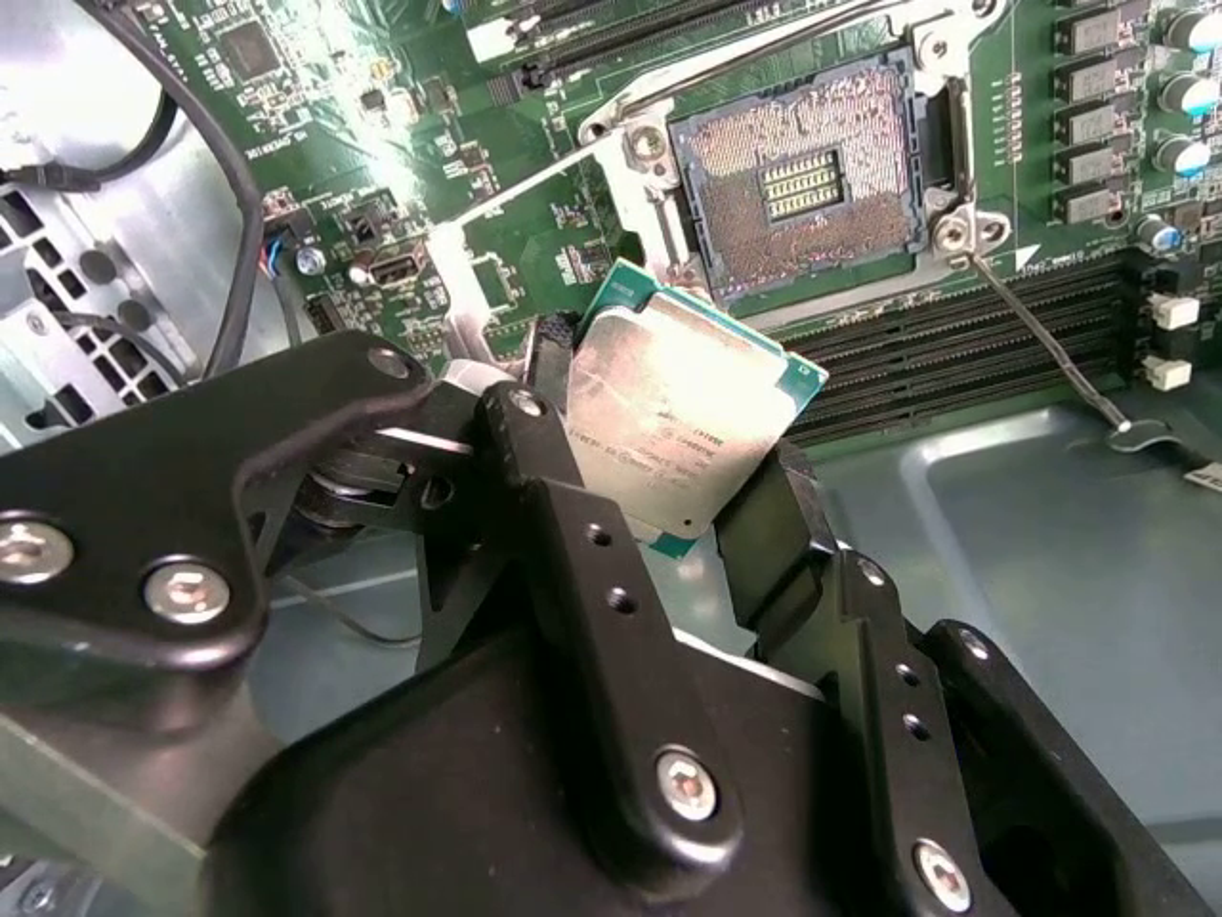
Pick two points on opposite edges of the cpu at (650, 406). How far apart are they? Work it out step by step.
Actual size ≈ 4.2 cm
Edges: (570, 359), (755, 467)
Size in pixels = sqrt((755 - 570)^2 + (467 - 359)^2) = 214 px
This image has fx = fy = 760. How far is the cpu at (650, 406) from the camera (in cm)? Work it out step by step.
Depth = focal length * actual size / size in pixels = 760 * 4.2 / 214 = 14.9 cm
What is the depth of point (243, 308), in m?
0.181
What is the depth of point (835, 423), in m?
0.238
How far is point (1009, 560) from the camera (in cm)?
20.2
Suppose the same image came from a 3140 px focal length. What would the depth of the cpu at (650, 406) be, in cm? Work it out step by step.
Depth = focal length * actual size / size in pixels = 3140 * 4.2 / 214 = 61.6 cm
